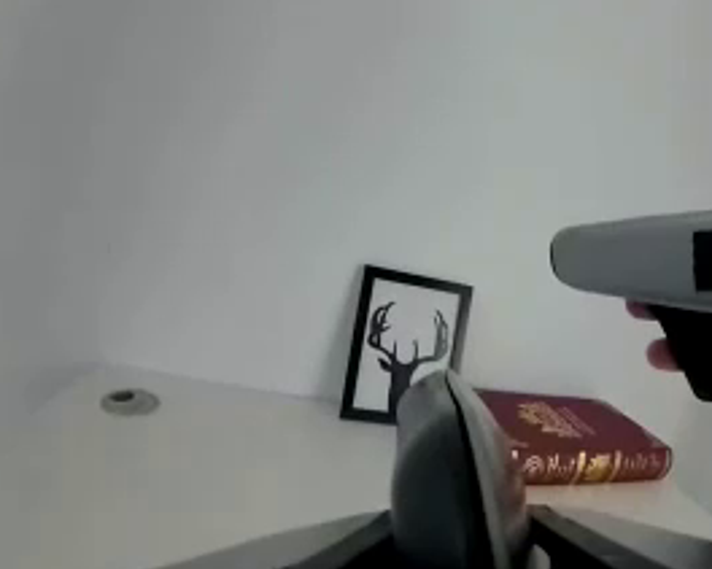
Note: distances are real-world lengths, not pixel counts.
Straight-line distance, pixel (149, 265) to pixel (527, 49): 58.6 cm.
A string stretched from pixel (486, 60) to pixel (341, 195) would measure 27.0 cm.
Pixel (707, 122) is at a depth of 50.4 cm.
